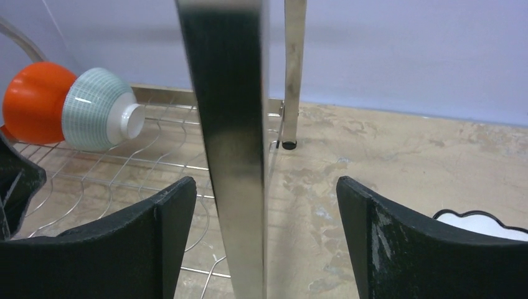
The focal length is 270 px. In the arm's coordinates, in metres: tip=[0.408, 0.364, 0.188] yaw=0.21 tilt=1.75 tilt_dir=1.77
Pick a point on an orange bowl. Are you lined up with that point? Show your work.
Orange bowl: pixel (39, 86)
Where the gripper would land if it went straight down: below the image
Gap right in the image ~ -0.277 m
Gap up in the image ~ 0.193 m
Image right, in the arm's axes = (cos(yaw), sin(yaw)) = (cos(0.21), sin(0.21)) = (0.978, 0.208)
Image up, in the arm's axes = (-sin(yaw), cos(yaw)) = (-0.208, 0.978)
Move = gap right * image right + gap up * image up = -0.277 * (0.978, 0.208) + 0.193 * (-0.208, 0.978) = (-0.311, 0.131) m
Goal = tip + move = (0.408, 0.364) + (-0.311, 0.131) = (0.097, 0.495) m
Length of the move = sqrt((-0.311)**2 + 0.131**2) = 0.337 m
Lined up (within 0.02 m)? 0.337 >= 0.02, so no
